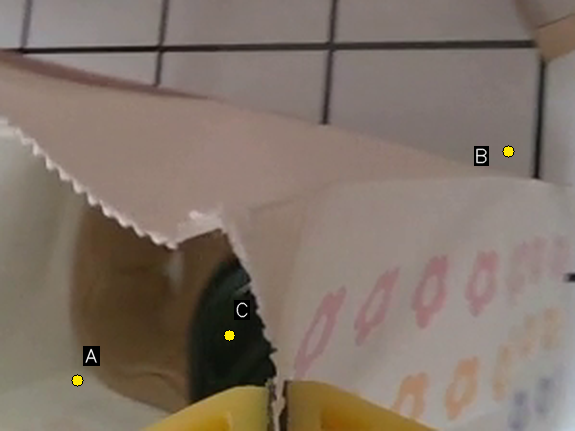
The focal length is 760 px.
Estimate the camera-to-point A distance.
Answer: 15.4 inches
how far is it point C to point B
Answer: 6.0 inches
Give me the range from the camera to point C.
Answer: 14.1 inches
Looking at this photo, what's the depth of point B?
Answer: 13.3 inches
